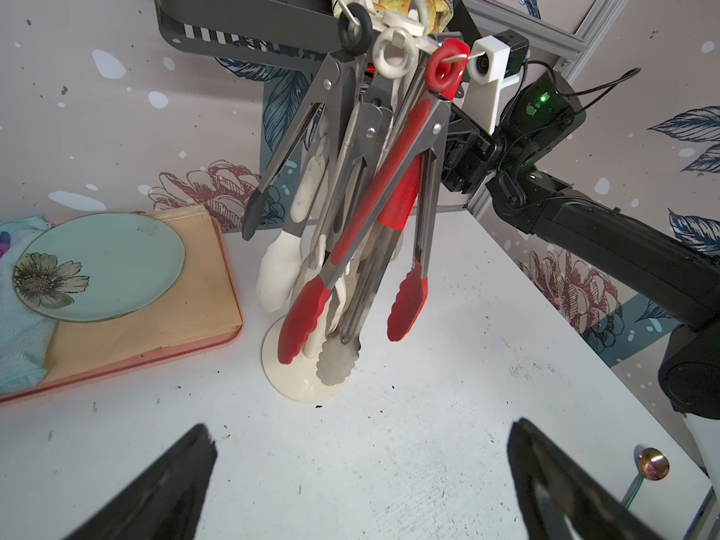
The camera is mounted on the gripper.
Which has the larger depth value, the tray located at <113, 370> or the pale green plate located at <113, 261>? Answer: pale green plate
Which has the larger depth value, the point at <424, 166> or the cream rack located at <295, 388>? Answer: cream rack located at <295, 388>
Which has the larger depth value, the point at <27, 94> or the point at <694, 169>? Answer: point at <694, 169>
